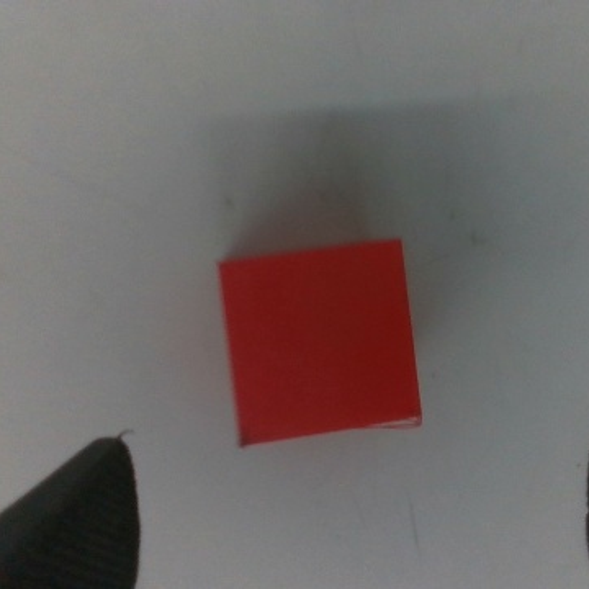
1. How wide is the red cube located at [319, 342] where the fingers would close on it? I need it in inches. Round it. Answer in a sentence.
From the image, the width of the red cube located at [319, 342] is estimated at 2in.
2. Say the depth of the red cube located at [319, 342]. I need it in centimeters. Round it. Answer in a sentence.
The camera sees the red cube located at [319, 342] at a depth of 19cm.
